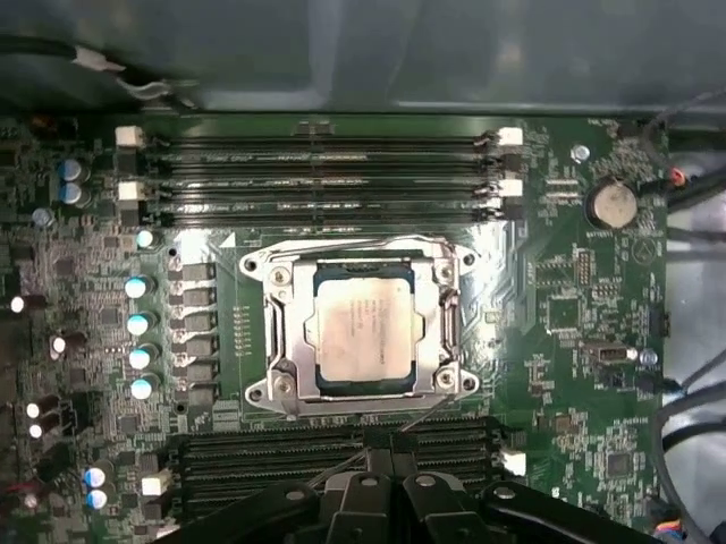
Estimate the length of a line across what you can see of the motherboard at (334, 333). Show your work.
Real size ≈ 15.2 cm
Edge pixels: (334, 115), (334, 465)
Size in pixels = 465 - 115 = 350 px
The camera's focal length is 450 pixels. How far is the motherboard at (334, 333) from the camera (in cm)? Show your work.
Distance from the camera = focal length * real size / size in pixels = 450 * 15.2 / 350 = 19.5 cm
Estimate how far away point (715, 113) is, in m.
0.207
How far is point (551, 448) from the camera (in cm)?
21.1
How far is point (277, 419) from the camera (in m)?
0.197
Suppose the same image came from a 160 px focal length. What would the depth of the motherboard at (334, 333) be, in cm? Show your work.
Distance from the camera = focal length * real size / size in pixels = 160 * 15.2 / 350 = 6.9 cm
